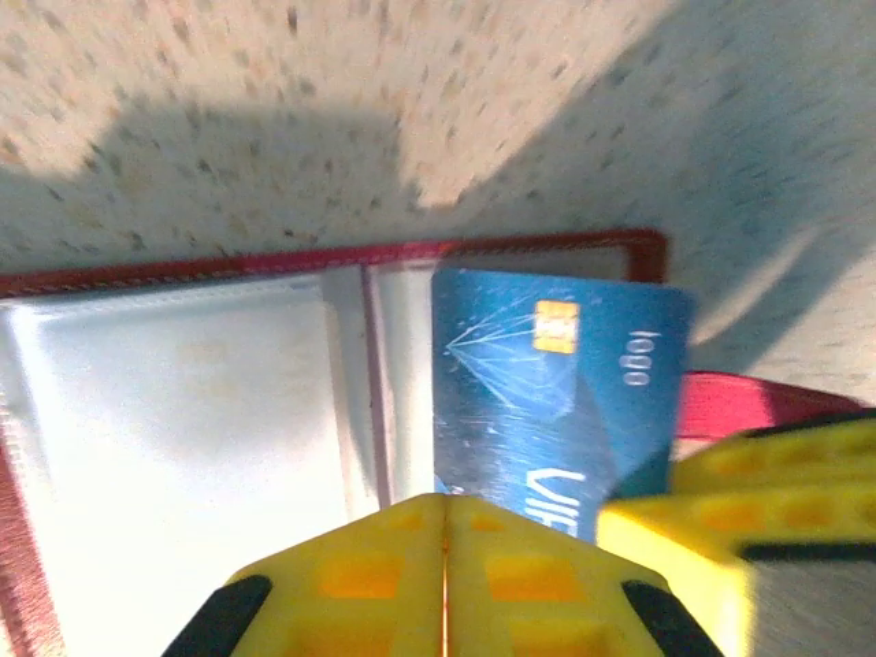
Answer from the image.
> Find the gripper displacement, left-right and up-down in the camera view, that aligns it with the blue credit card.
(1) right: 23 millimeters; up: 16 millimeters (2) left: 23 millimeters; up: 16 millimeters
1
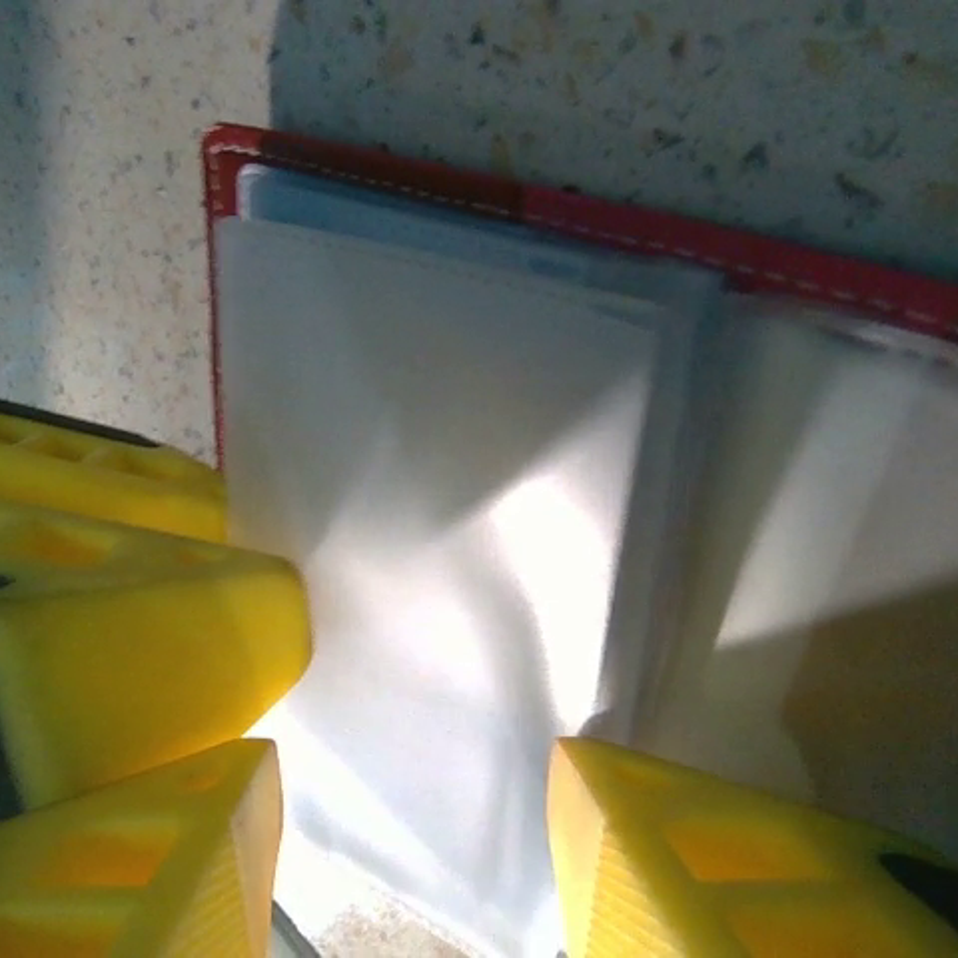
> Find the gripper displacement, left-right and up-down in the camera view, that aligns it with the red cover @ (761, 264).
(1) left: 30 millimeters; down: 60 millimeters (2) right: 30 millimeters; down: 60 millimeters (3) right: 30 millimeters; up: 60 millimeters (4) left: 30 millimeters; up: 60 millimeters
3
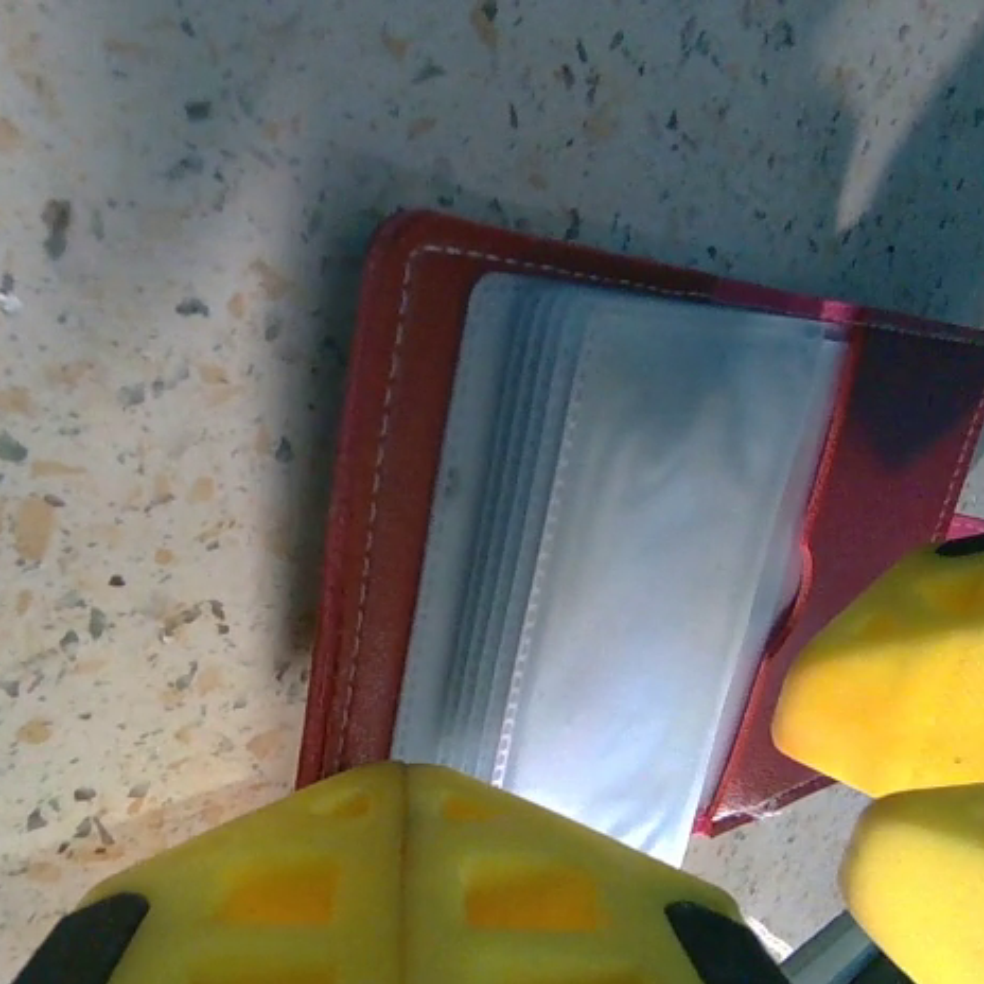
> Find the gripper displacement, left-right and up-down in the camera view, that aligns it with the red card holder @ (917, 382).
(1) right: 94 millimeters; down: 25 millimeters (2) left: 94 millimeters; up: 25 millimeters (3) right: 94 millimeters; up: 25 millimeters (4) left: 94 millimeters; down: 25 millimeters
3
